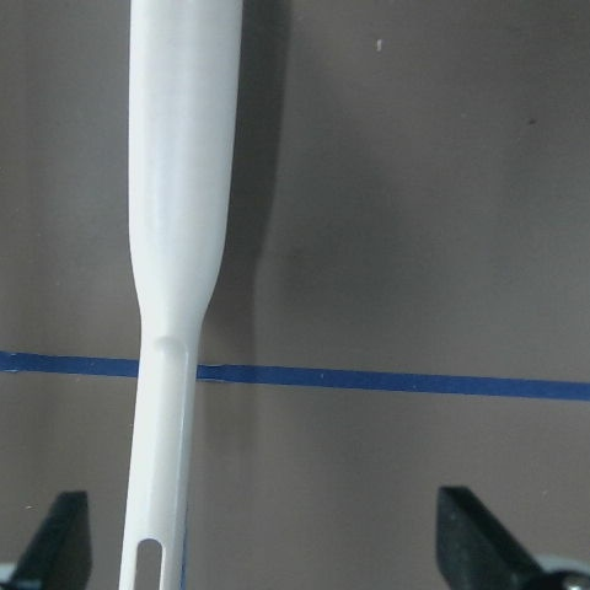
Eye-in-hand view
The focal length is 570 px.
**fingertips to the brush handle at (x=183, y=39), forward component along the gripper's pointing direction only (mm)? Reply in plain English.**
Along the tool axis, the brush handle at (x=183, y=39) sits beyond the tool tip by 45 mm.

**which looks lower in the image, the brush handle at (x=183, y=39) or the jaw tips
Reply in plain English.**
The jaw tips are lower in the image.

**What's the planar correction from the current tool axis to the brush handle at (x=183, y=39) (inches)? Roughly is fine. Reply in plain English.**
To line the gripper up with the brush handle at (x=183, y=39) in its own frame, it should move 1 in left and 6 in up.

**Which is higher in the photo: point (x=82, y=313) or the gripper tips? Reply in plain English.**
Point (x=82, y=313) is higher in the photo.

